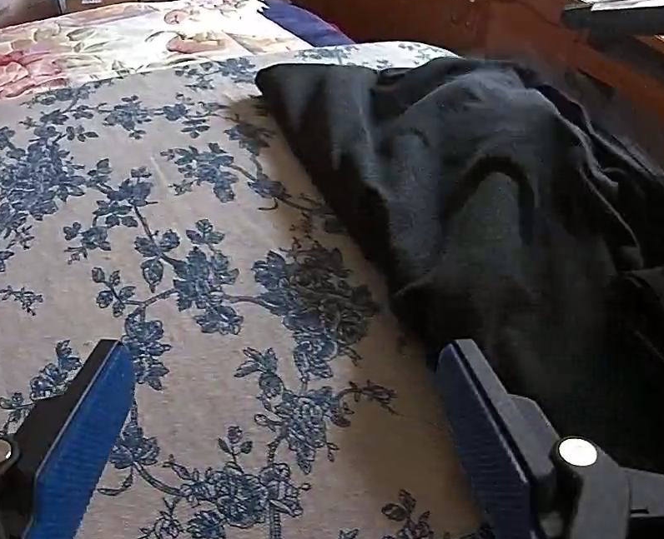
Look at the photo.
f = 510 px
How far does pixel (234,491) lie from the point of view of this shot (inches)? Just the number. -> 6.0
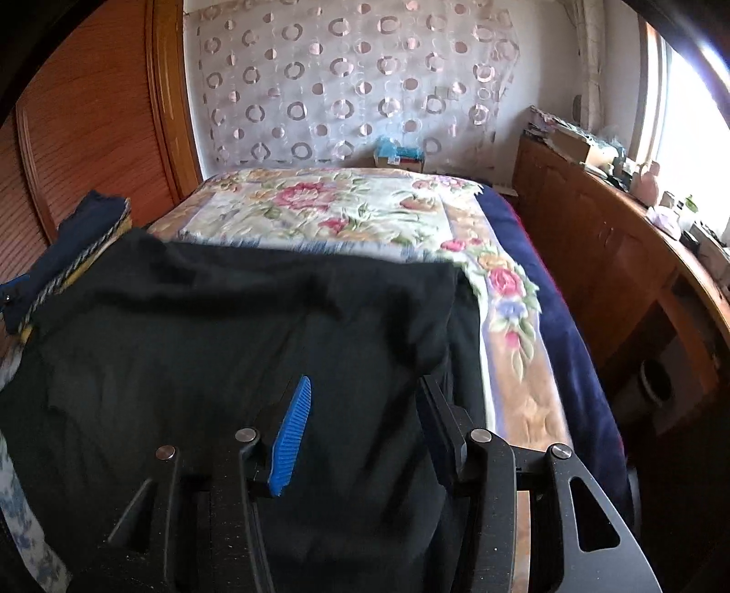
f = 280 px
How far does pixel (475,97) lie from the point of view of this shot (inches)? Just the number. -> 54.9
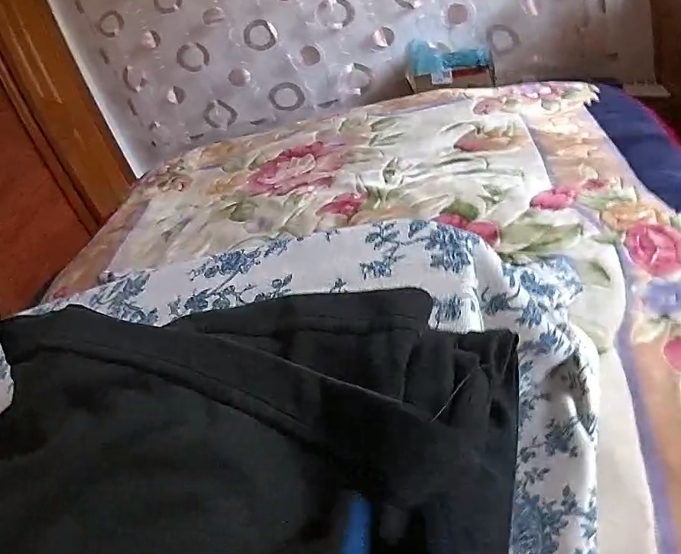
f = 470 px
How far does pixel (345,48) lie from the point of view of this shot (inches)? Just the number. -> 72.2
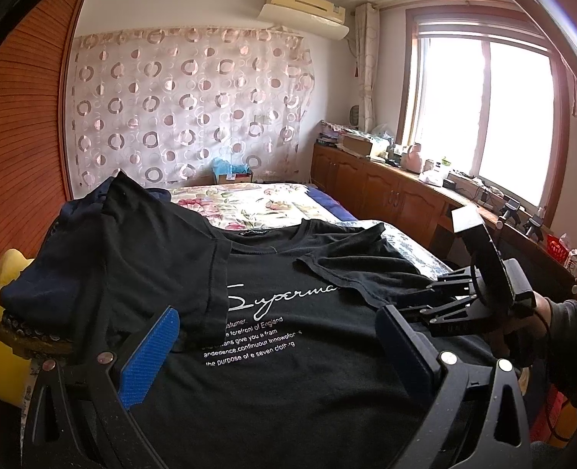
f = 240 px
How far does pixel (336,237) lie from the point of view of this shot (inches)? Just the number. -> 16.4
